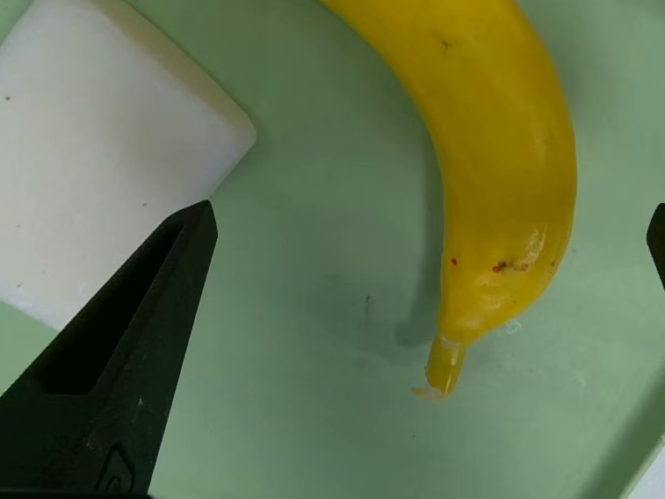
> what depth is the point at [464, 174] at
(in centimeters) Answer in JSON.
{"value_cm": 13.9}
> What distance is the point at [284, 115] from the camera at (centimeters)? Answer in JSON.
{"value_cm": 16.8}
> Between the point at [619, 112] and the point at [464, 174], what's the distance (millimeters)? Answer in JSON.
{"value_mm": 57}
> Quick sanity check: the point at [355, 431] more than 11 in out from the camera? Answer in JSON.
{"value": false}
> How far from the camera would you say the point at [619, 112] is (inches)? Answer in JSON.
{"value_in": 6.2}
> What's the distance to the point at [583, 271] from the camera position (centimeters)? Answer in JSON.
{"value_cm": 17.5}
